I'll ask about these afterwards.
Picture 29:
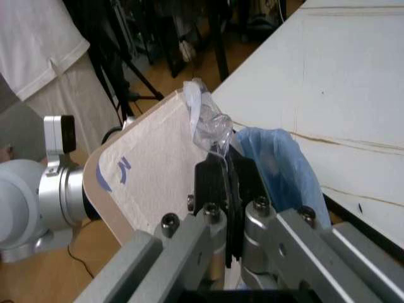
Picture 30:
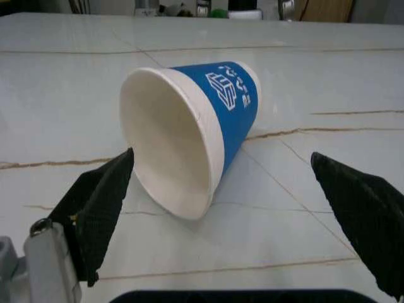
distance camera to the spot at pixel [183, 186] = 17.3 cm
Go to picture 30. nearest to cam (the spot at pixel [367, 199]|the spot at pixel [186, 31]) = the spot at pixel [367, 199]
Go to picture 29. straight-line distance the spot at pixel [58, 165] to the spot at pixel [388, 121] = 51.7 cm
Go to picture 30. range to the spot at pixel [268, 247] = 15.1 cm
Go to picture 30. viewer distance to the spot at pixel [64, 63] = 41.6 cm
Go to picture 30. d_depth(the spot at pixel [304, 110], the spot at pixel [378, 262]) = 20.2 cm
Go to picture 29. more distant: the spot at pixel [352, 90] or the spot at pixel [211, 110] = the spot at pixel [352, 90]
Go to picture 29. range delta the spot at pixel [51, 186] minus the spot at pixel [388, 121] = -6.9 cm
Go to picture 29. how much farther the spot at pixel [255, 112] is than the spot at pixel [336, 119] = 8.3 cm
